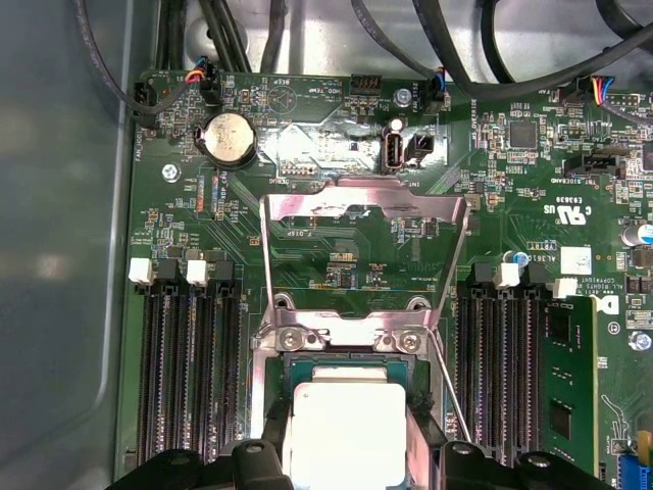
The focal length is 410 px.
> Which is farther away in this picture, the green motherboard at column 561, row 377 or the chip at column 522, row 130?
The chip
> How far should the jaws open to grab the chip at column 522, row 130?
Around 1.1 cm
